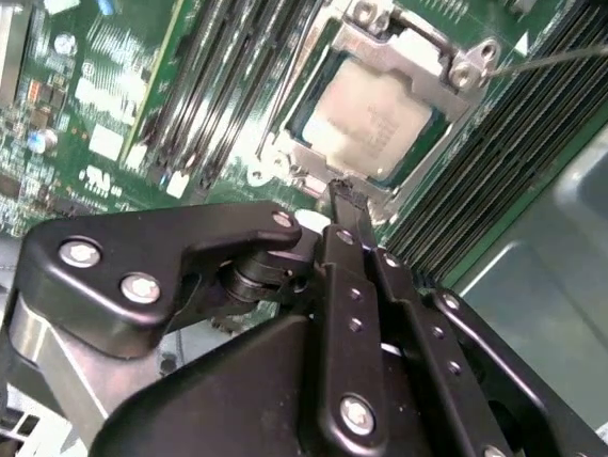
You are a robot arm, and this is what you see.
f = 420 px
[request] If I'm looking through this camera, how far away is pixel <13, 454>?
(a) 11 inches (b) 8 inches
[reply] b
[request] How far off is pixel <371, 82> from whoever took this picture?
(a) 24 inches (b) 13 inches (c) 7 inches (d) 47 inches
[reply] c
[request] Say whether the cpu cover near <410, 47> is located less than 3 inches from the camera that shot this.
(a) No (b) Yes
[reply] a
